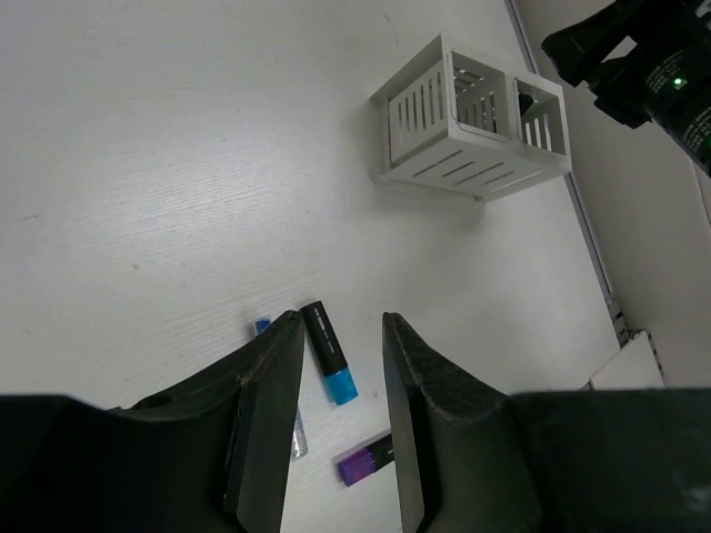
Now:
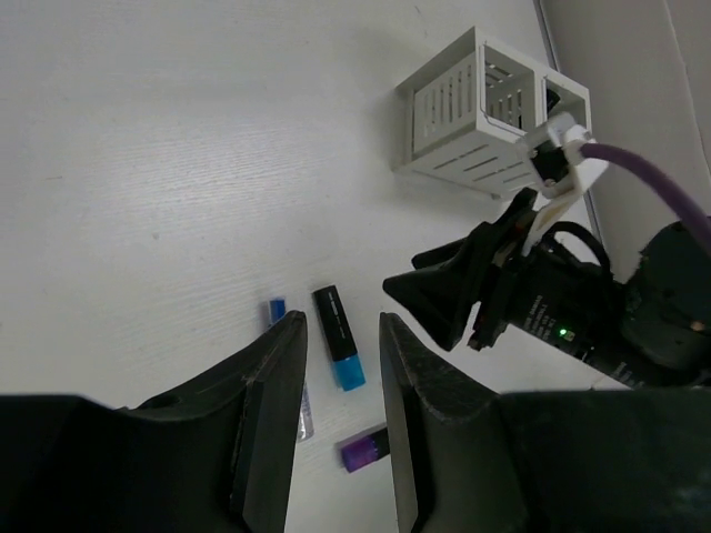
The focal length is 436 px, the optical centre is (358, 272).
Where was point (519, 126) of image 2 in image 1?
[493, 129]
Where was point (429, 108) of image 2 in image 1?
[403, 117]
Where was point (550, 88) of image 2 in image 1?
[523, 89]
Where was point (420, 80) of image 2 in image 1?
[393, 89]
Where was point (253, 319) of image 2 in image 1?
[241, 340]
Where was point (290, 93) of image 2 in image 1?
[263, 113]
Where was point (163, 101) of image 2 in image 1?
[135, 132]
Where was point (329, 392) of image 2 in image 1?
[322, 407]
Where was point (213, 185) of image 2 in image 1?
[191, 211]
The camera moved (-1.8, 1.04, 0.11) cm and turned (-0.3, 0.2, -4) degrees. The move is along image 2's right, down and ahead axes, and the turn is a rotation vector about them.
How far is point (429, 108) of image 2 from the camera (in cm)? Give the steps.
In image 1: (403, 117)
Lens distortion: small
Corrected for the turn = (403, 117) rotated by (0.3, -0.2, 4) degrees = (412, 118)
Parallax in x = 412 − 429 = -17 px
Pixels from centre = 412 − 358 = 54 px
Depth = (focal length × move right − pixels from centre × move ahead) / parallax = (436 × (-1.8) − 54 × 0.11) / (-17) = (-784.8 − 5.94) / (-17) = -790.74 / (-17) = 46.5 cm
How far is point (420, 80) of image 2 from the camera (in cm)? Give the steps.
In image 1: (393, 89)
Lens distortion: small
Corrected for the turn = (393, 89) rotated by (0.3, -0.2, 4) degrees = (404, 89)
Parallax in x = 404 − 420 = -16 px
Pixels from centre = 404 − 358 = 46 px
Depth = (focal length × move right − pixels from centre × move ahead) / parallax = (436 × (-1.8) − 46 × 0.11) / (-16) = (-784.8 − 5.06) / (-16) = -789.86 / (-16) = 49.4 cm
